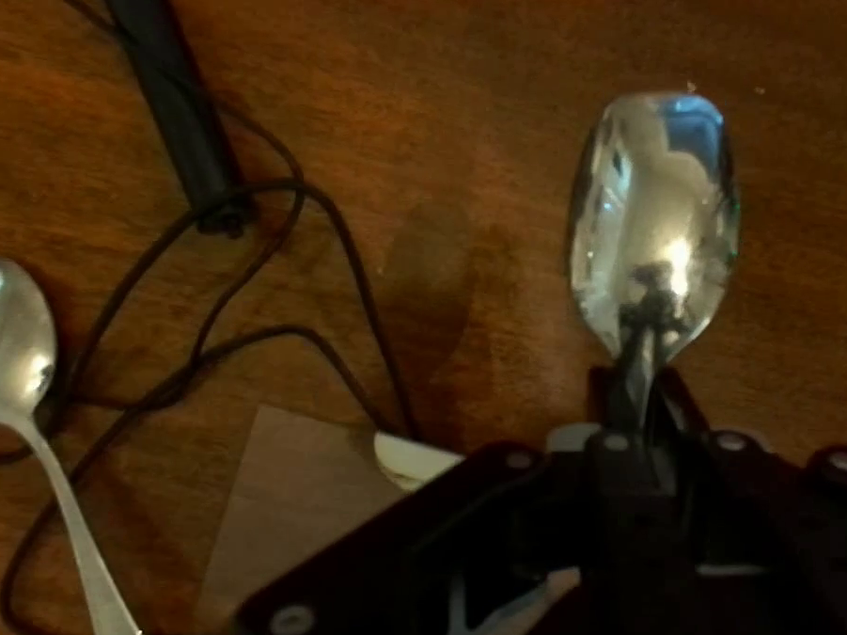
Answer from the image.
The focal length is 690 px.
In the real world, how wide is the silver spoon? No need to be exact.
4 cm
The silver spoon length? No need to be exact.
7 cm
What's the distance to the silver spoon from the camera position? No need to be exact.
15 cm
